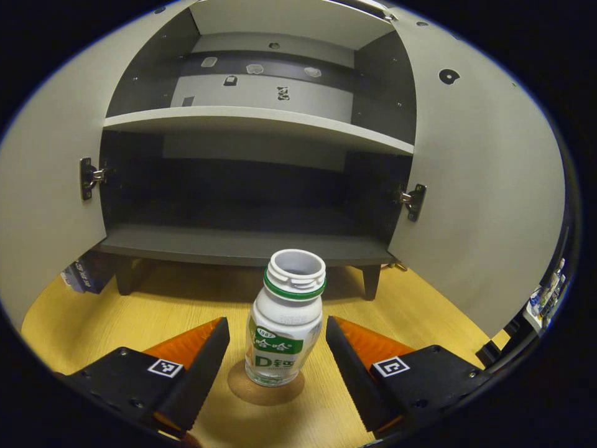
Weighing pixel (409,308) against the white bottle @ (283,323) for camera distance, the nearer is the white bottle @ (283,323).
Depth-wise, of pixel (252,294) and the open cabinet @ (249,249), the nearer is the open cabinet @ (249,249).
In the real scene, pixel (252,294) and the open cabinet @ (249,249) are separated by 130 millimeters, point to point.
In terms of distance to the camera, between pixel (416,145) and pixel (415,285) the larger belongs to pixel (415,285).
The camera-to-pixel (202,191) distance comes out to 424 millimeters.
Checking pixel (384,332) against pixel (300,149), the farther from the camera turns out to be pixel (300,149).
